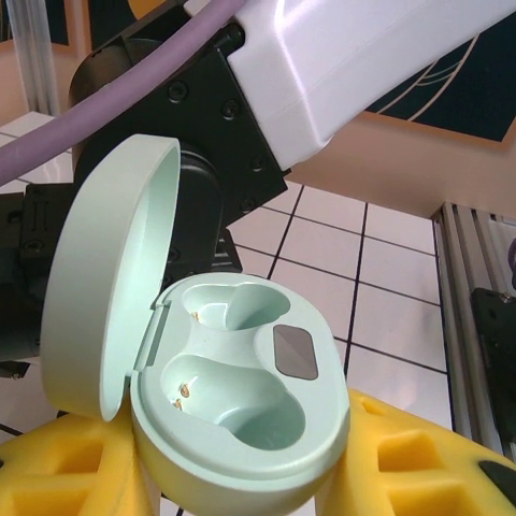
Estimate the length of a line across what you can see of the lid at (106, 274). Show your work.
True size ≈ 5.1 cm
Endpoints: (72, 412), (141, 136)
Size in the image = √((141 - 72)² + (412 - 136)²) = 284 px
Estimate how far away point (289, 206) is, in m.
0.614
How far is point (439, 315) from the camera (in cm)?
48.0
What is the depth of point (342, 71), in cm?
13.5
